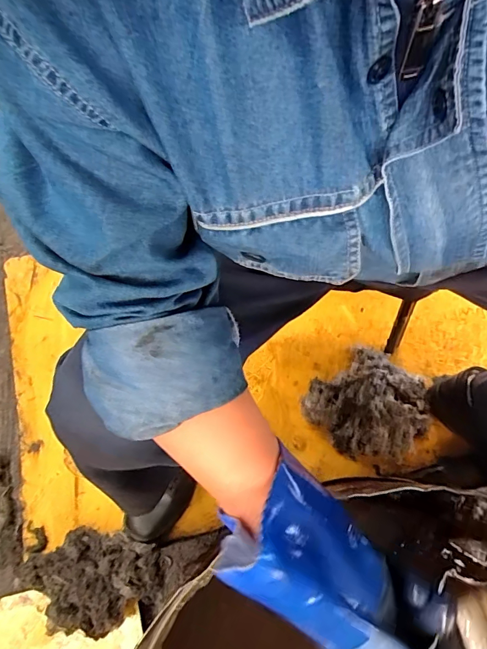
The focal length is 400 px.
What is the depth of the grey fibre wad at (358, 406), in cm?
71.5
